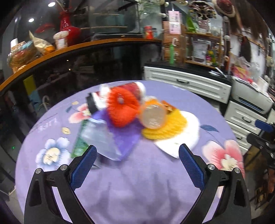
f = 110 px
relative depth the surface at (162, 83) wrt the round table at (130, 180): 348 millimetres
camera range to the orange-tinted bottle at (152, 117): 203 millimetres
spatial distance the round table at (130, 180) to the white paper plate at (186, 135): 135 millimetres
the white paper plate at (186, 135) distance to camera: 191 millimetres
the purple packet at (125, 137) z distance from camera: 223 millimetres
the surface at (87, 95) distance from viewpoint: 477 millimetres
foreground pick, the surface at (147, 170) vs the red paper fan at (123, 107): the surface at (147, 170)
